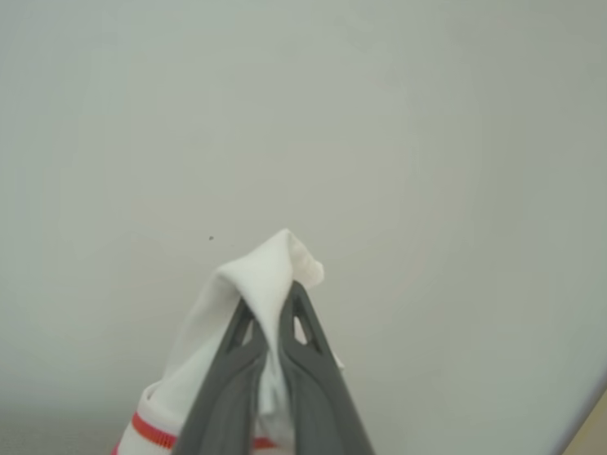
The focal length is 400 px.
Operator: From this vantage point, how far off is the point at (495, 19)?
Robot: It's about 531 mm away.
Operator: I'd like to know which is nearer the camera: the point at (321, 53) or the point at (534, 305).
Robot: The point at (321, 53).
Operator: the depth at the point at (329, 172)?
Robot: About 536 mm.
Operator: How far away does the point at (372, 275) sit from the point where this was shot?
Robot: It's 590 mm away.
